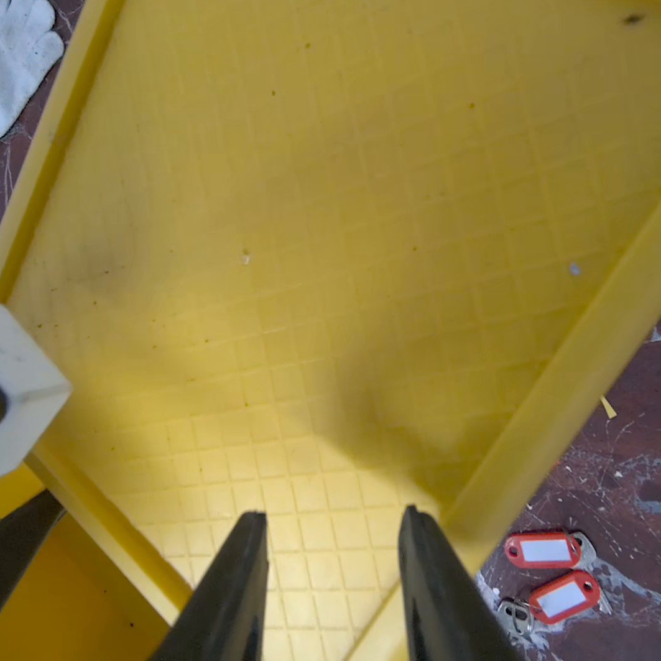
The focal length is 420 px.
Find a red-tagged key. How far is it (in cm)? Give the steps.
Location: (571, 594)
Edge pixels: (533, 614), (596, 582)
Size in pixels = sqrt((596 - 533)**2 + (614 - 582)**2) = 71 px
Real size ~ 4.8 cm
Depth = focal length * real size / size in pixels = 420 * 4.8 / 71 = 28.4 cm
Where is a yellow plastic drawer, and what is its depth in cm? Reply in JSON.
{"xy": [402, 149], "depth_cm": 10.7}
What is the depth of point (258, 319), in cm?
12.1
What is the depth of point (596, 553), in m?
0.29
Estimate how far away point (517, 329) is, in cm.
9.8
